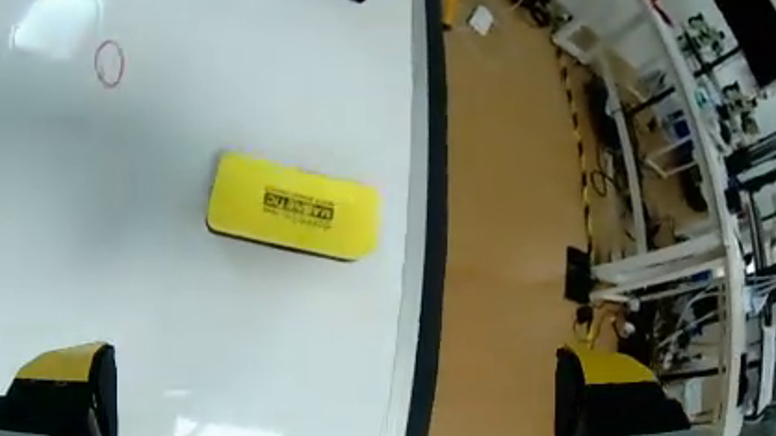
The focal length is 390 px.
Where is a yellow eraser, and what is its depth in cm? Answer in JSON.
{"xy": [271, 203], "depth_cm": 23.8}
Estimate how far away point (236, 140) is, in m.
0.27
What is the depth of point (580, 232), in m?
1.60
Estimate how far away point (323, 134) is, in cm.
29.9
